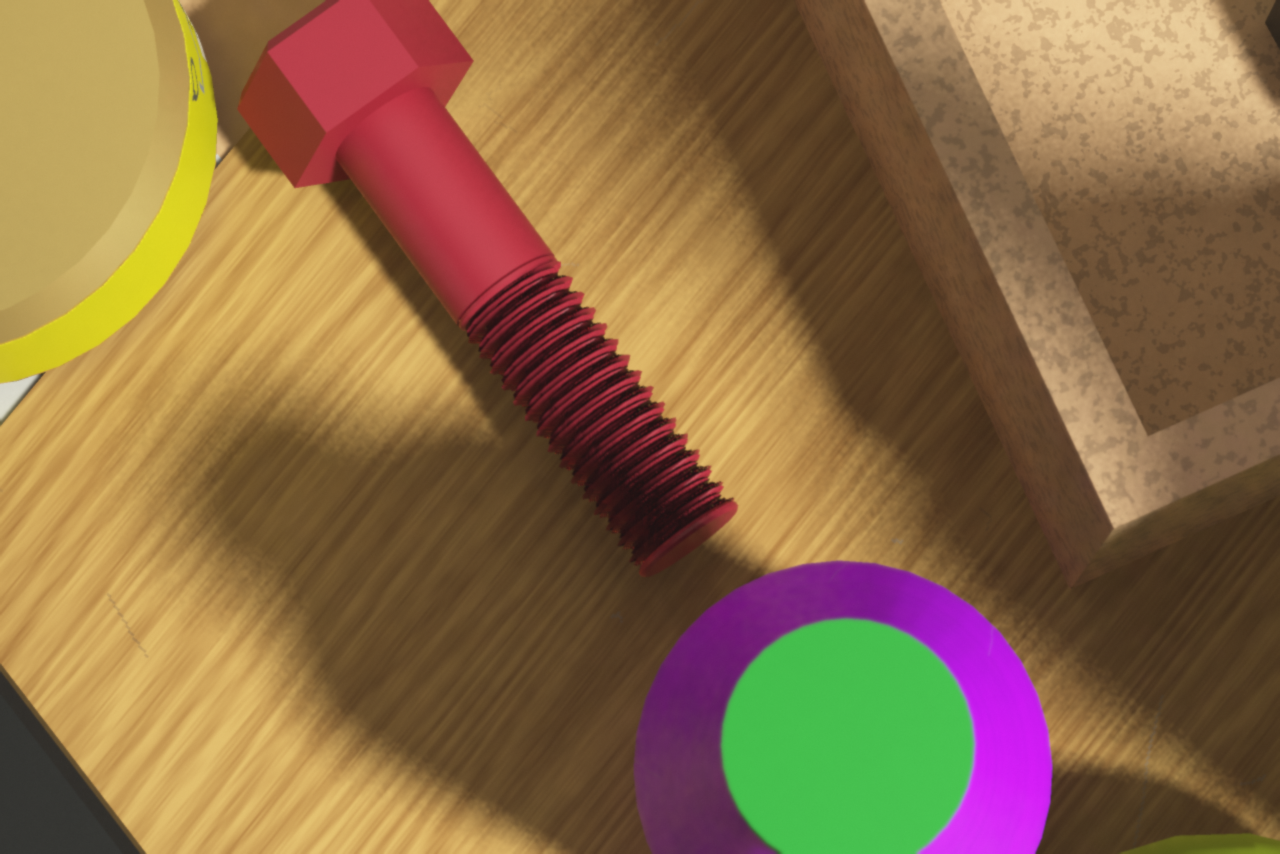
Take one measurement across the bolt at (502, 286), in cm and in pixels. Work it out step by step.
Physical size ≈ 10.5 cm
Edge pixels: (305, 15), (693, 549)
Apparent size = √((693 - 305)² + (549 - 15)²) = 660 px
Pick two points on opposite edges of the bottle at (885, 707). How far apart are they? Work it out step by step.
Physical size ≈ 5.2 cm
Edge pixels: (643, 707), (1040, 707)
Apparent size = 1040 - 643 = 397 px
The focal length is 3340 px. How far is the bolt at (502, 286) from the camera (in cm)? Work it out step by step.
Depth = focal length × physical size / apparent size = 3340 × 10.5 / 660 = 53.1 cm
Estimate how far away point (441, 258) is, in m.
0.533
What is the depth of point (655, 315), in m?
0.554
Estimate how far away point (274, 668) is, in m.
0.547
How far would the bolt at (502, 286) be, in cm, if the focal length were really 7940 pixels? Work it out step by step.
Depth = focal length × physical size / apparent size = 7940 × 10.5 / 660 = 126.3 cm
